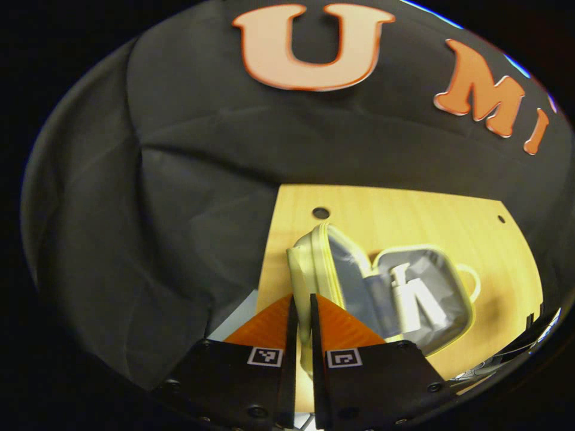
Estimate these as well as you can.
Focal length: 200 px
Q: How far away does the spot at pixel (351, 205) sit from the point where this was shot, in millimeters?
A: Estimated at 629 mm.
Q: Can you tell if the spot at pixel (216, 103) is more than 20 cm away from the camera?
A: yes
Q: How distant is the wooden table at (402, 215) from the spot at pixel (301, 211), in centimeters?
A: approx 35.5 cm
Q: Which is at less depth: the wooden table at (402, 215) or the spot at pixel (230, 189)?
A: The wooden table at (402, 215), I think.
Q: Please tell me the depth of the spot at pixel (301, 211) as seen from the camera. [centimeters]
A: Looks like 62.7 cm.
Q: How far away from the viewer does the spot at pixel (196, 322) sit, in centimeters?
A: I'd estimate 69.0 cm.
